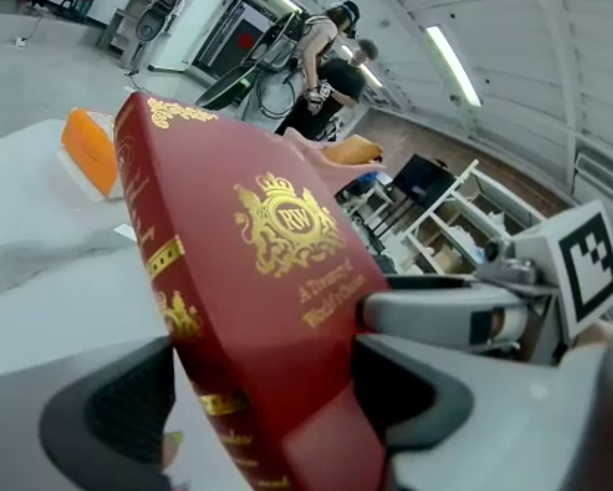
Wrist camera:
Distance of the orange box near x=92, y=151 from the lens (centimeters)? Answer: About 20.2 centimeters
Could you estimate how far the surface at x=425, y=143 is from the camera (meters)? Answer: About 4.153 meters
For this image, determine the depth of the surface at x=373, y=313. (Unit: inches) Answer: About 4.8 inches
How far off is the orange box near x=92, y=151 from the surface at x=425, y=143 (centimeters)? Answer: About 518.8 centimeters
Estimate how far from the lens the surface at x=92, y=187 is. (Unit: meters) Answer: About 0.223 meters
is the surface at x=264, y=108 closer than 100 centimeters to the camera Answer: No
